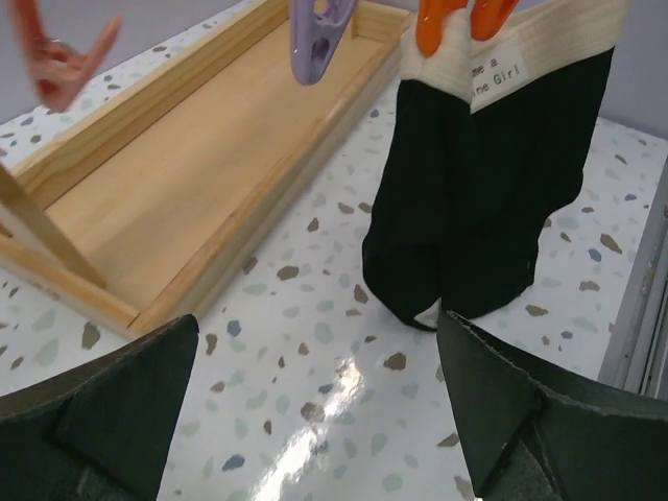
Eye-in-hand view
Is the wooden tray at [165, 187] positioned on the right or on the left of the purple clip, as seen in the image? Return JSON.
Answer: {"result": "left"}
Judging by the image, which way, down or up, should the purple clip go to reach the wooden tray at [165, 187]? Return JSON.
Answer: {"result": "down"}
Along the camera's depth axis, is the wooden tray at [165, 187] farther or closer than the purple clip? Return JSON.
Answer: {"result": "farther"}
